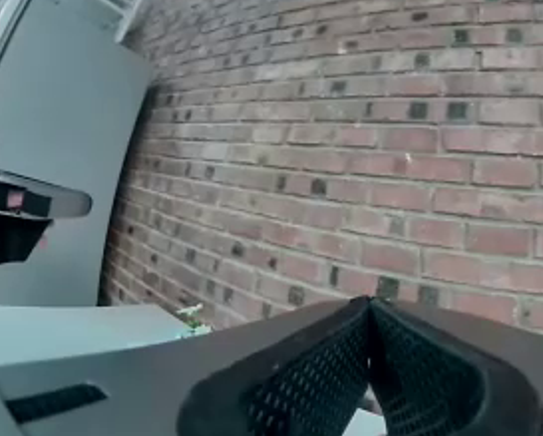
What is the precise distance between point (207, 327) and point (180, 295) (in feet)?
0.46

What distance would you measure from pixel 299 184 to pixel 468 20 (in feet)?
1.71

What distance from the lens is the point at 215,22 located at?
99.1 centimetres

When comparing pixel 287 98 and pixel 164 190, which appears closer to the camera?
pixel 287 98

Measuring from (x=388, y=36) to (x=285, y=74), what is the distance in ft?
0.95

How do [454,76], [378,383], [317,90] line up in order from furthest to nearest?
[317,90], [454,76], [378,383]

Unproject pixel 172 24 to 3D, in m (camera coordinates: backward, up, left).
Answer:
(-1.207, 0.811, 0.491)

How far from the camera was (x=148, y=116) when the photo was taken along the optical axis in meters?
1.16

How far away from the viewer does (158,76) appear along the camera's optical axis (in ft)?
3.85

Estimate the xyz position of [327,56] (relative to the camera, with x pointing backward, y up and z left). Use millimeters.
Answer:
(-663, 391, -118)

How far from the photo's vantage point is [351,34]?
626 millimetres

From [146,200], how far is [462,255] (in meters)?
0.98

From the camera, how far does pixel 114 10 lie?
4.431 feet

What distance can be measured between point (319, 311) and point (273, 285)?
0.60 meters

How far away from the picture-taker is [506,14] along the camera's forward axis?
39.1cm

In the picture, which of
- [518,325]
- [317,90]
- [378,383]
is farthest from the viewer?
[317,90]

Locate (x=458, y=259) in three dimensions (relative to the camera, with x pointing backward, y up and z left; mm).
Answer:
(-452, -84, -310)

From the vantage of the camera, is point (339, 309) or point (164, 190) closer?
point (339, 309)

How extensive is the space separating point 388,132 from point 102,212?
96.8 cm

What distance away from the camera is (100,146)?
3.267 ft

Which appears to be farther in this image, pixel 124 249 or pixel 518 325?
pixel 124 249

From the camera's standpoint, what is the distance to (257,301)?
0.72 metres

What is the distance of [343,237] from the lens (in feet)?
1.96
